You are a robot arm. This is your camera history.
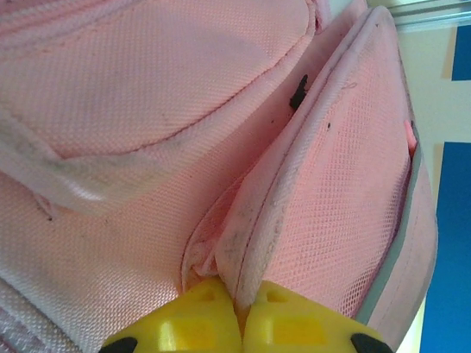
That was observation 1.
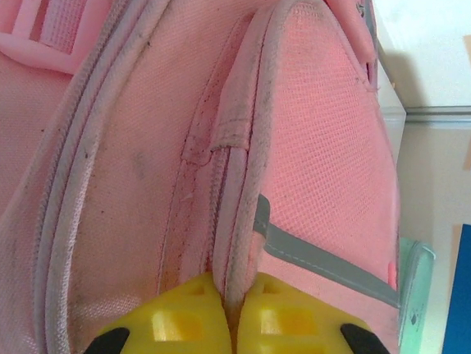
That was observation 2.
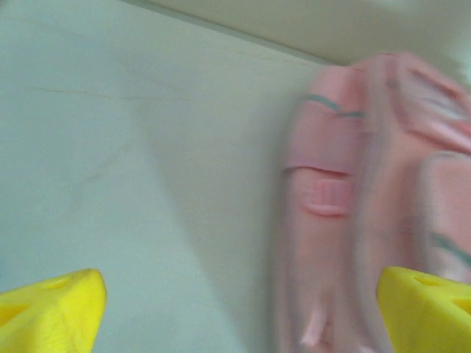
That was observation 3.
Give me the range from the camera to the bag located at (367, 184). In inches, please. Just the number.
8.6
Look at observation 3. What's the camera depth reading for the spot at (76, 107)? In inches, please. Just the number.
12.3
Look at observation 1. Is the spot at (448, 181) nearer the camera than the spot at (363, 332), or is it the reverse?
spot at (363, 332)
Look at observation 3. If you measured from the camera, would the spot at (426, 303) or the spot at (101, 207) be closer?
spot at (426, 303)
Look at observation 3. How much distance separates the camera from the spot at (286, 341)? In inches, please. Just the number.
9.2
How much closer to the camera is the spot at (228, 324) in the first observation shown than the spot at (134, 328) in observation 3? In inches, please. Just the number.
6.4
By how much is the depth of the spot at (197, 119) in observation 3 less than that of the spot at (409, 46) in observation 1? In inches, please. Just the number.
11.7
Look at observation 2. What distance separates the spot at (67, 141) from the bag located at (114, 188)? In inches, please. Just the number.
0.7
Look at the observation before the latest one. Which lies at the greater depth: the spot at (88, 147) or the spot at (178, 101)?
spot at (178, 101)
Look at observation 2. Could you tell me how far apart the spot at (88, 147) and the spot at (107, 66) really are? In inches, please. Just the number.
1.0
